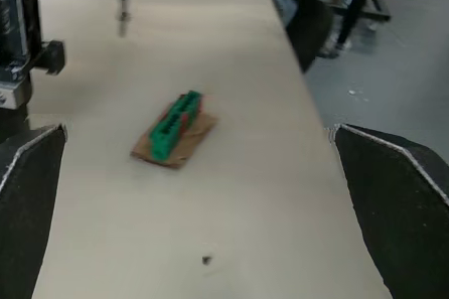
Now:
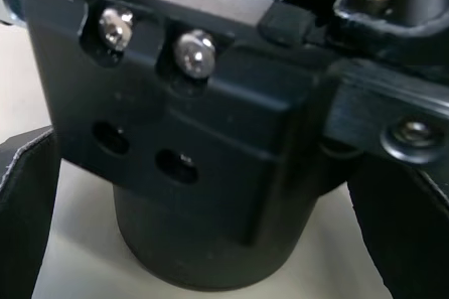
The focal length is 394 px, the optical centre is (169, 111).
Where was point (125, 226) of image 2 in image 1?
out of view
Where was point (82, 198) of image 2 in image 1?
out of view
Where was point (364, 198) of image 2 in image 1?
on the gripper
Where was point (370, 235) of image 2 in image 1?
on the gripper
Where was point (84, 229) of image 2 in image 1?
out of view
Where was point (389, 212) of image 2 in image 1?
on the gripper
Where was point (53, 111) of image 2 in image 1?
out of view
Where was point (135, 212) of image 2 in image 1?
out of view
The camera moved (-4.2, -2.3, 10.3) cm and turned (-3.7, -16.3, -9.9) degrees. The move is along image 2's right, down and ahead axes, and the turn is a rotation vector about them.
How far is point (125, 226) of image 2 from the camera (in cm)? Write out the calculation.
Match in image 1: out of view, so can't triangulate
Depth ~ 8.5 cm
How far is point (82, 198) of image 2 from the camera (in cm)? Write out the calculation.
Match in image 1: out of view, so can't triangulate
Depth ~ 9.8 cm
